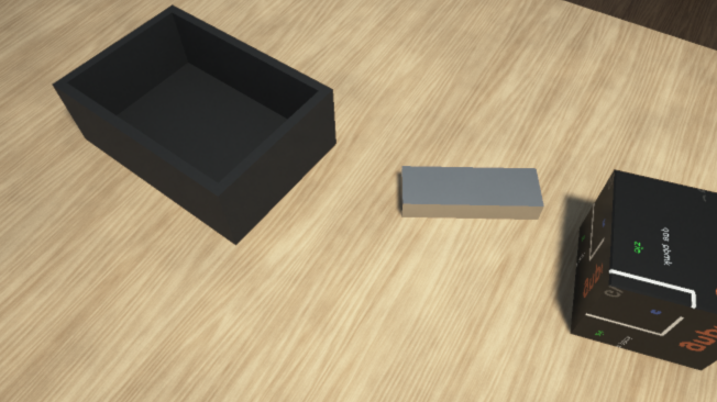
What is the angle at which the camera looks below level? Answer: about 56 degrees
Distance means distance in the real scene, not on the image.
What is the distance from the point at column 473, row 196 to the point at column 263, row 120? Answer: about 14.0 cm
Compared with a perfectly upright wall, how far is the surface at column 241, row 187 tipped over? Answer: about 0 degrees
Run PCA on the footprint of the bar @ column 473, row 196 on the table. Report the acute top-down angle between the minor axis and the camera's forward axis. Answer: about 2 degrees
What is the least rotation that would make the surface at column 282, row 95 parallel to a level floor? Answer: about 90 degrees
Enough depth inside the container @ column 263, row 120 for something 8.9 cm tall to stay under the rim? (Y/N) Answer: N
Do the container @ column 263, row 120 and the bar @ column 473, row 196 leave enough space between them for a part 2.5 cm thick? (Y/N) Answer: Y
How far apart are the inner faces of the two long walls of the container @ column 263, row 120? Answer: about 7.8 cm
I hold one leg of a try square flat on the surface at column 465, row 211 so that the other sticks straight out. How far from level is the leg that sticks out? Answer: about 0 degrees
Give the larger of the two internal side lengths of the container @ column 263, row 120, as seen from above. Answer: about 11.9 cm
